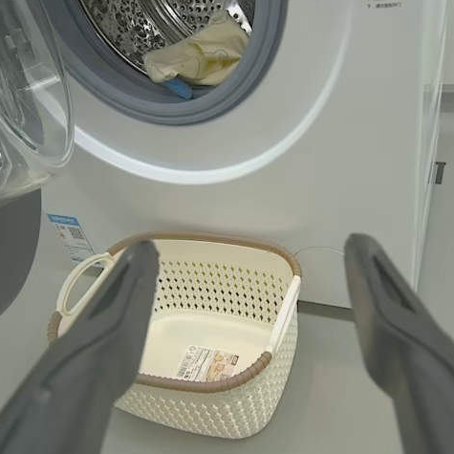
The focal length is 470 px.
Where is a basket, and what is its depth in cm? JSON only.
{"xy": [205, 394], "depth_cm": 43.0}
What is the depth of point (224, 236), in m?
0.61
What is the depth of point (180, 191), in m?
0.60
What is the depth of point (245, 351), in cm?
60.7
